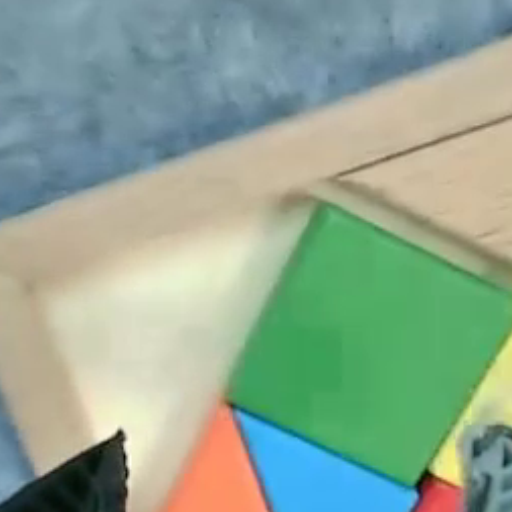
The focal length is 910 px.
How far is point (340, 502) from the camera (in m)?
0.152
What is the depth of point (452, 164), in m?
0.134
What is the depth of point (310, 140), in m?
0.135
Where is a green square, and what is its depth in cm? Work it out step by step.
Location: (375, 338)
Endpoints: (272, 299), (468, 395)
Apparent size = sqrt((468 - 272)^2 + (395 - 299)^2) = 218 px
Real size: about 3.4 cm
Depth = focal length * real size / apparent size = 910 * 3.4 / 218 = 14.2 cm
